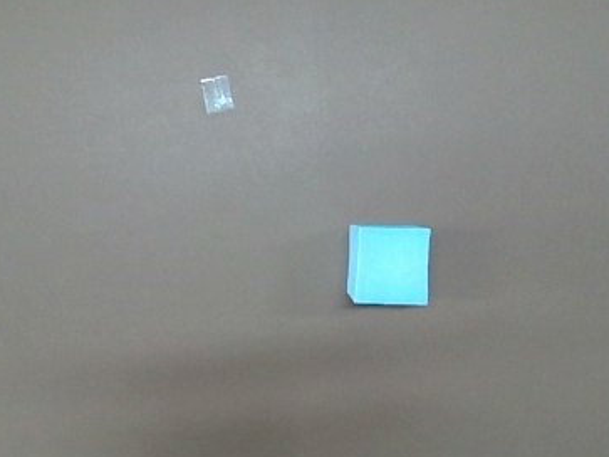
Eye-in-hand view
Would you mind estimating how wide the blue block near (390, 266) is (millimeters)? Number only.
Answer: 67
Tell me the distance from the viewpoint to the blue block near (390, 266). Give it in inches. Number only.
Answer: 21.0
